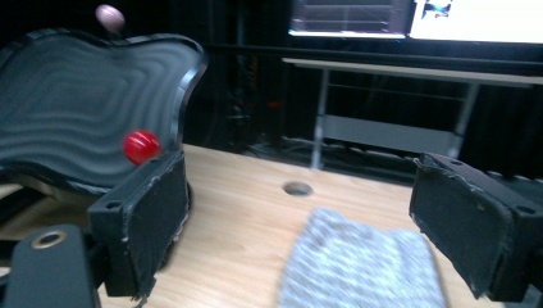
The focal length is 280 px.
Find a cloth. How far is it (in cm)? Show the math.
Pixel: (357, 263)
Endpoints: (290, 257), (432, 257)
Apparent size = 432 - 290 = 142 px
True size ~ 14.8 cm
Distance from the camera = focal length * true size / apparent size = 280 * 14.8 / 142 = 29.2 cm
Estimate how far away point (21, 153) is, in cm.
28.3
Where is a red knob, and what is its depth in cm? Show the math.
Pixel: (141, 146)
Endpoints: (124, 154), (155, 137)
Apparent size = sqrt((155 - 124)**2 + (154 - 137)**2) = 35 px
True size ~ 3.0 cm
Distance from the camera = focal length * true size / apparent size = 280 * 3.0 / 35 = 24.0 cm
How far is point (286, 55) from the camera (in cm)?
119.0
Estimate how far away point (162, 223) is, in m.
0.079
